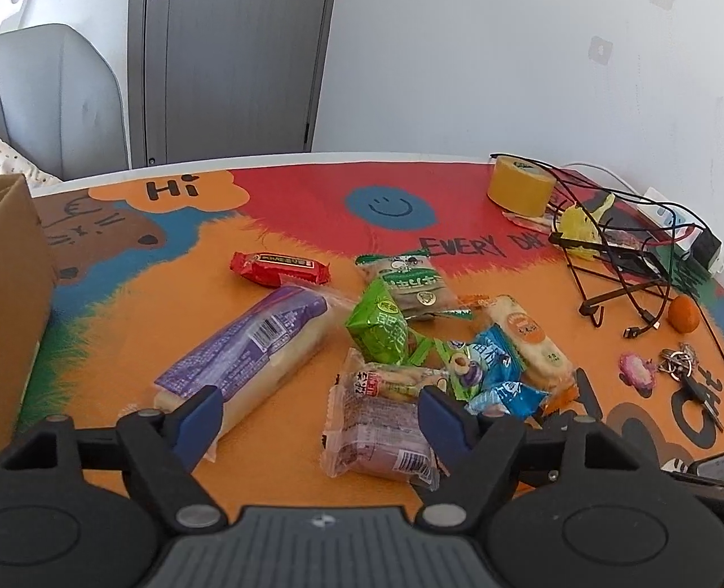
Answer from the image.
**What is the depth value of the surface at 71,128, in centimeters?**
61.0 cm.

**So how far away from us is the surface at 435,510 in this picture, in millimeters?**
It's 63 mm away.

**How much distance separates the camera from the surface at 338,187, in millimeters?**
419 mm from the camera.

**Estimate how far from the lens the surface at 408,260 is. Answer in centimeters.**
30.6 cm, roughly.

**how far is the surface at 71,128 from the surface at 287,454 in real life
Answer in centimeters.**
roughly 76.8 cm

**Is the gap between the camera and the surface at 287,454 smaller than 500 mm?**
yes

